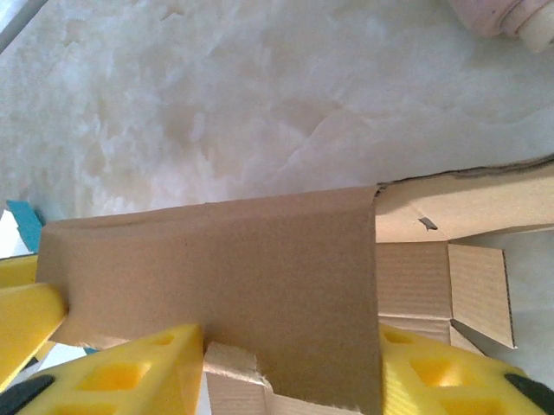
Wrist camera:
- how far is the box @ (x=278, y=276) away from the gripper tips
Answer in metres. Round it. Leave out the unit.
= 0.02
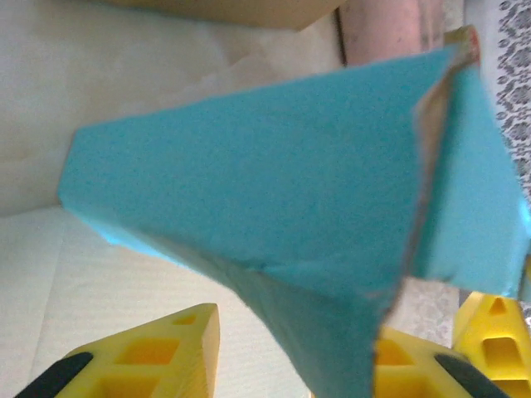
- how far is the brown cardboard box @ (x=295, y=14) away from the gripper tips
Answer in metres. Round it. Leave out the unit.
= 0.17
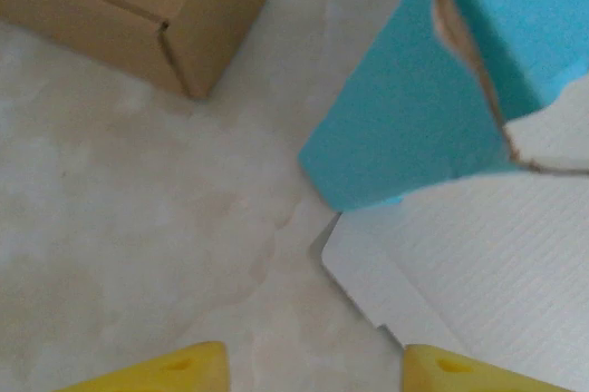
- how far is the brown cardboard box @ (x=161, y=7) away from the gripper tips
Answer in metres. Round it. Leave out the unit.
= 0.12
